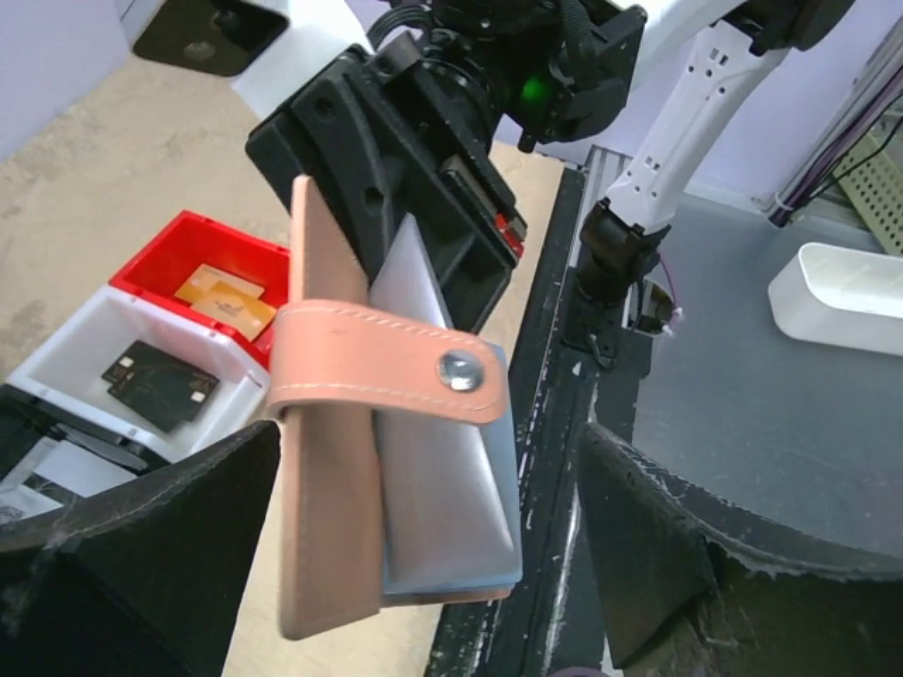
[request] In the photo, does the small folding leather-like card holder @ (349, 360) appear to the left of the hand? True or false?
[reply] True
